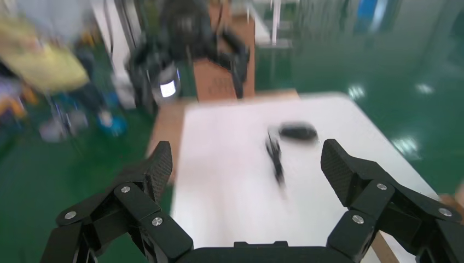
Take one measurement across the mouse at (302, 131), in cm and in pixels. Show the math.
Real size ≈ 9.9 cm
Endpoints: (279, 131), (316, 131)
Size in the image = 316 - 279 = 37 px
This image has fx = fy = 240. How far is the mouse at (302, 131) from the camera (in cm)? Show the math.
Distance from the camera = focal length × real size / size in the image = 240 × 9.9 / 37 = 64.2 cm
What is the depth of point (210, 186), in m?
0.519
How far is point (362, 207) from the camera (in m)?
0.085
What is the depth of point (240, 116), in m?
0.714
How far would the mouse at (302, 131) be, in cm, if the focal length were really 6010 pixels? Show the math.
Distance from the camera = focal length × real size / size in the image = 6010 × 9.9 / 37 = 1608.1 cm
